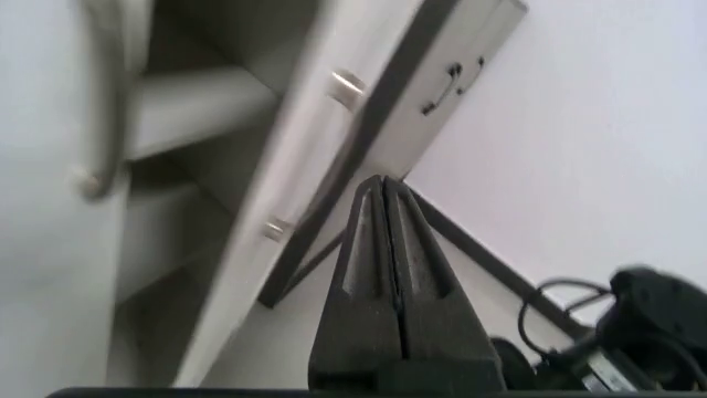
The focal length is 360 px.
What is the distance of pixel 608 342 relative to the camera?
0.24 metres

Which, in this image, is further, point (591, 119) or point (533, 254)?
point (533, 254)

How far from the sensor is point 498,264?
1.26 metres

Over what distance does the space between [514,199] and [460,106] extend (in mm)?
348

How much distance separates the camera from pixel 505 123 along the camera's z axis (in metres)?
1.09

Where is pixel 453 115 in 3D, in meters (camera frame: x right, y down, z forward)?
(0.328, -0.282, 1.139)

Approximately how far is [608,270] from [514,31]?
789 mm

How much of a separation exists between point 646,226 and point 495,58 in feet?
2.16

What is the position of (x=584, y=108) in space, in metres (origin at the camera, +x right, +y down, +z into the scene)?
(0.652, -0.265, 0.986)

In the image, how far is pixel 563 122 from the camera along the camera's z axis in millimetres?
1019

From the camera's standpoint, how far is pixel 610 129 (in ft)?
3.22

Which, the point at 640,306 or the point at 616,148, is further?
the point at 616,148

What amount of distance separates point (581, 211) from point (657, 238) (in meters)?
0.21

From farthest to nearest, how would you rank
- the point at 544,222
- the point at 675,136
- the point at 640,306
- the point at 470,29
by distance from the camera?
the point at 544,222 → the point at 675,136 → the point at 470,29 → the point at 640,306

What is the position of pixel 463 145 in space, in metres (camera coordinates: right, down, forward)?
(0.367, -0.191, 1.163)

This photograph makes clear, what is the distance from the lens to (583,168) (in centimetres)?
104.4

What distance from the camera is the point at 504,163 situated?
3.714 feet

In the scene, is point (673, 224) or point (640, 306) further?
point (673, 224)

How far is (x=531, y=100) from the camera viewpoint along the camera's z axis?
103.3 centimetres

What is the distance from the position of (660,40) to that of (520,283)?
0.80m

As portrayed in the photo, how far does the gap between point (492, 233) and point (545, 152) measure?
32.2 centimetres

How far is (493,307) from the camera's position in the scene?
1.16 m

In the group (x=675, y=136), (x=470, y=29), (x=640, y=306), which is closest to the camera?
(x=640, y=306)
